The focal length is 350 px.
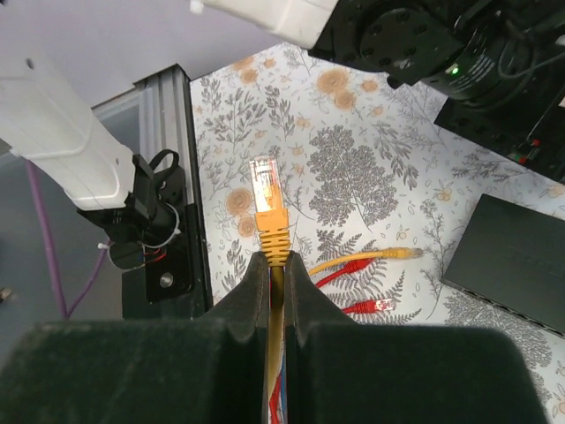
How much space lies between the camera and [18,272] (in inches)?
22.18

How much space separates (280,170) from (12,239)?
49.5cm

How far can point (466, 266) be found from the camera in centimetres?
33.4

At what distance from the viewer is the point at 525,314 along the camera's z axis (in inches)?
12.00

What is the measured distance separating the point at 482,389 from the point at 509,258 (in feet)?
1.163

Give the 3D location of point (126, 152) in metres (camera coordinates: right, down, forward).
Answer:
(-0.163, -0.066, 0.359)

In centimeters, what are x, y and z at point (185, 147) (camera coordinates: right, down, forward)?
(-15.3, -10.8, 54.6)

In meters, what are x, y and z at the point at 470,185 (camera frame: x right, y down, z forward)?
(0.210, -0.035, 0.386)

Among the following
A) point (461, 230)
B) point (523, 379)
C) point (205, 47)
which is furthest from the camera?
point (205, 47)

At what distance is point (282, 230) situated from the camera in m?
0.133

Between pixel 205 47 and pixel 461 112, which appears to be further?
pixel 205 47

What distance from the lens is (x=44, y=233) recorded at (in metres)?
0.564

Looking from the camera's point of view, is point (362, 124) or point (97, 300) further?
point (97, 300)

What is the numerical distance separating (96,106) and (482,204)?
0.672 metres

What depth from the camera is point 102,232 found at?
0.537 metres

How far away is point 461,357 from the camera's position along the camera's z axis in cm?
3.3

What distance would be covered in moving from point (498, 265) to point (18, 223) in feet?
2.393

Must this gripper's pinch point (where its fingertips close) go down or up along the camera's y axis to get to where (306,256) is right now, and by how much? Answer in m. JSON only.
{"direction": "down", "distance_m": 0.030}

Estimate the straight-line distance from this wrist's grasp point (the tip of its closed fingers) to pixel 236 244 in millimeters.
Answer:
310

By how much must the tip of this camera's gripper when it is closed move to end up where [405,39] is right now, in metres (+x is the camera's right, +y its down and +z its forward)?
(0.065, -0.111, 0.030)

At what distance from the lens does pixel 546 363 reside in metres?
0.309

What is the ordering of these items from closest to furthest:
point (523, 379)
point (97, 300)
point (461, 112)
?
point (523, 379), point (461, 112), point (97, 300)

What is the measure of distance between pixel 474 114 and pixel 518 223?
0.393 feet

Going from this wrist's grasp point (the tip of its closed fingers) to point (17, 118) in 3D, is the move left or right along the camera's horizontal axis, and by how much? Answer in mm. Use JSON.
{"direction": "left", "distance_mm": 186}

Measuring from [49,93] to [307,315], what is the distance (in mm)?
262

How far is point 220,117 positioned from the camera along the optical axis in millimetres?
544

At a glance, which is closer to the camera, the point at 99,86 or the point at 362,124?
the point at 362,124
